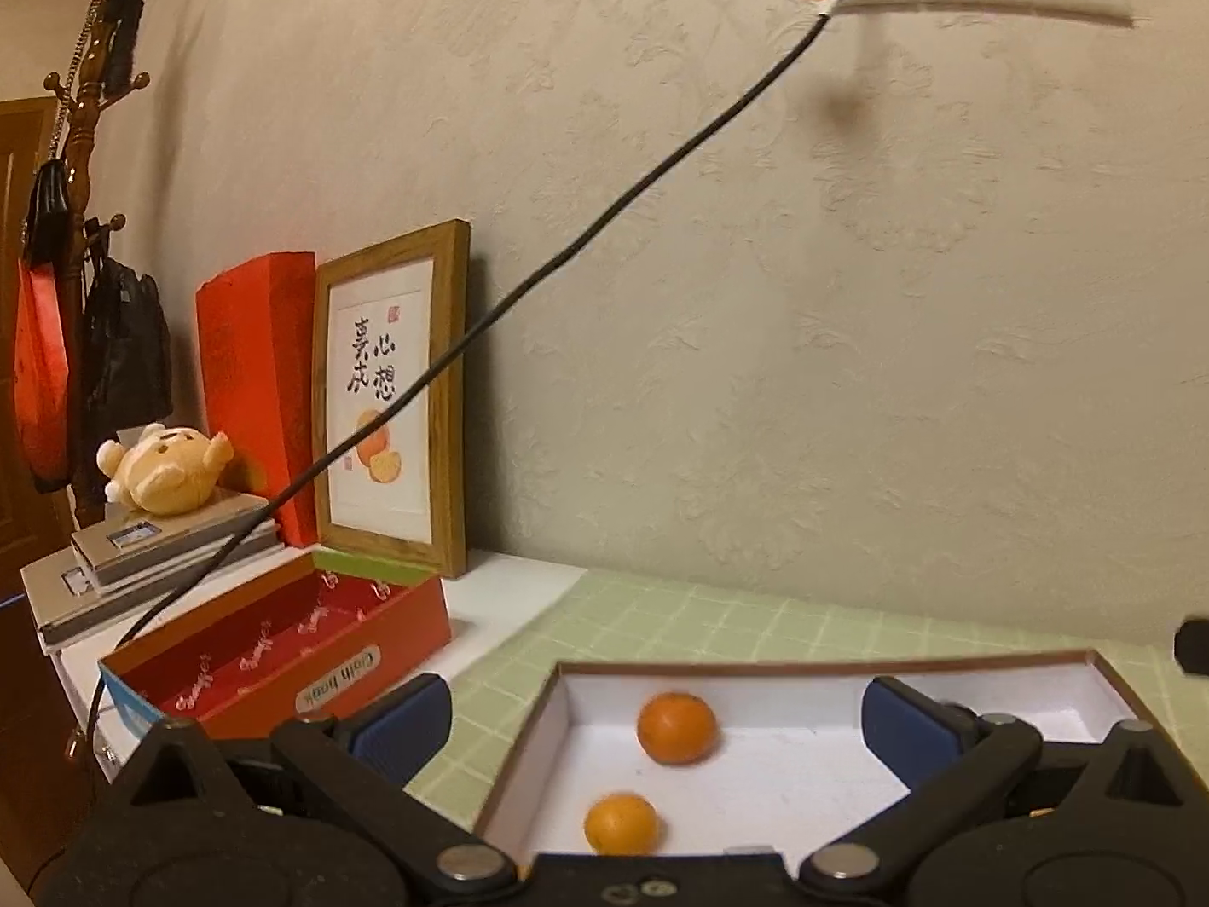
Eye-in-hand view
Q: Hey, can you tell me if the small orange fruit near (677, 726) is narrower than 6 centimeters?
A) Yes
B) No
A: A
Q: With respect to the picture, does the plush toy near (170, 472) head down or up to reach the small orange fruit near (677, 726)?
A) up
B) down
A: B
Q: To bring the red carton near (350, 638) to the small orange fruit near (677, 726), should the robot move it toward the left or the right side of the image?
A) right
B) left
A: A
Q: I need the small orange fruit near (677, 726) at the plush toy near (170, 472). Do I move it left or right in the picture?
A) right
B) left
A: B
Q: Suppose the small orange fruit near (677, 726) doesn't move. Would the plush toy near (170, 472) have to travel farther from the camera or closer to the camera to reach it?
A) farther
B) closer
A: B
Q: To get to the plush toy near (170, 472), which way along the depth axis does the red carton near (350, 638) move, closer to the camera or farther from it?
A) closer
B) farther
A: B
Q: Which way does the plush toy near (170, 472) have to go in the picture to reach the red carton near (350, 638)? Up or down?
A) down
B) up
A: A
